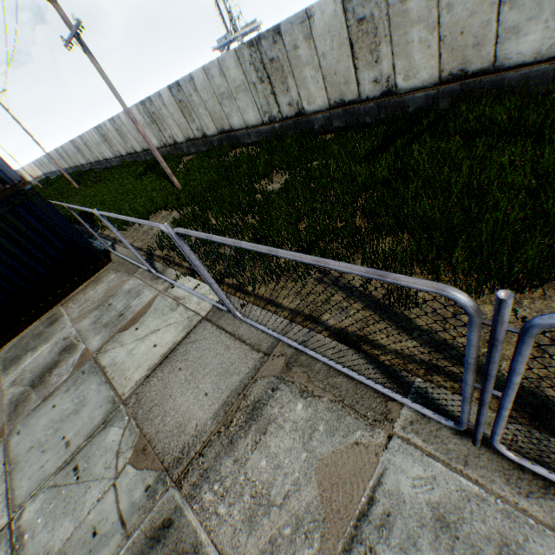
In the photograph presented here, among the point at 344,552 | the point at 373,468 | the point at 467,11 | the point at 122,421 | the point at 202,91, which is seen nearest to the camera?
the point at 344,552

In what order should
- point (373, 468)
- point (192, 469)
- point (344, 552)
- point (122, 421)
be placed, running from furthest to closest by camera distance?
1. point (122, 421)
2. point (192, 469)
3. point (373, 468)
4. point (344, 552)

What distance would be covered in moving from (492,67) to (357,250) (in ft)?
20.3

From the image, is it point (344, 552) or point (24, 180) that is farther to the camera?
point (24, 180)

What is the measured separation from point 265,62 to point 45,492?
1346 cm

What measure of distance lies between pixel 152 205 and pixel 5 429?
9.41 meters

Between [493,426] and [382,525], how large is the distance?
1371 millimetres

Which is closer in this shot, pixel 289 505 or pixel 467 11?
pixel 289 505

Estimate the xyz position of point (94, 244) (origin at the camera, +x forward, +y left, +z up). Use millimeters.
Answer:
(12195, 8022, 1467)

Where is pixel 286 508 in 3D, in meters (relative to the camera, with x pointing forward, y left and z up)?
(2.92, -0.10, -2.43)

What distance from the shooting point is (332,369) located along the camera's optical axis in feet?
12.5

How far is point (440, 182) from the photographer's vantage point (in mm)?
5617

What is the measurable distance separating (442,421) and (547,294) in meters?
2.37

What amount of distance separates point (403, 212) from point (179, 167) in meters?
15.0

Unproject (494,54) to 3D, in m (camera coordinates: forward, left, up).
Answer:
(6.76, -5.29, 5.44)

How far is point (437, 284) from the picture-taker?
1.56 m

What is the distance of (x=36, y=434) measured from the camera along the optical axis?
516 centimetres

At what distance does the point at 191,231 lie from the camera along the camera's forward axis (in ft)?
11.3

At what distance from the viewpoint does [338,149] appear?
8.55 m

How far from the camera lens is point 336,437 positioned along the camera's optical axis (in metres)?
3.21

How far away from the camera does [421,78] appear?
26.2 ft

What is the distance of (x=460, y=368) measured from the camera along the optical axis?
3.38 m
